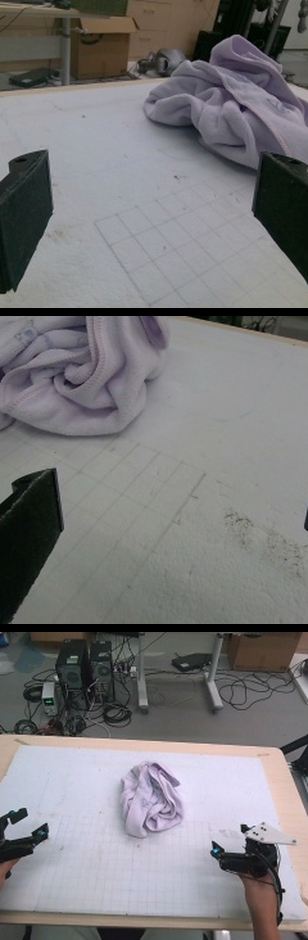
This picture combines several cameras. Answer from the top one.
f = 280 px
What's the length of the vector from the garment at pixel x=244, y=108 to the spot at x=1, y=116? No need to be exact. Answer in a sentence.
That's roughly 28 centimeters.
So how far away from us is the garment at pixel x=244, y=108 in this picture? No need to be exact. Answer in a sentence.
I'd estimate 31 centimeters.
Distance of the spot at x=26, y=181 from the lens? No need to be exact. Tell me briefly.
Roughly 8 centimeters from the viewpoint.
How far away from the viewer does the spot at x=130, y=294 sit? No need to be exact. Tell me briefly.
Estimated at 16 centimeters.
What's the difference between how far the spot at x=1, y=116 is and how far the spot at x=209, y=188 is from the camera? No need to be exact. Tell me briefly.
Around 5 centimeters deeper.
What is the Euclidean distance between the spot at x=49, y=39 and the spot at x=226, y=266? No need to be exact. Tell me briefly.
Estimated: 203 centimeters.
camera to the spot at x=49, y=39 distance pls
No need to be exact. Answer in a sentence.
The depth is 186 centimeters.
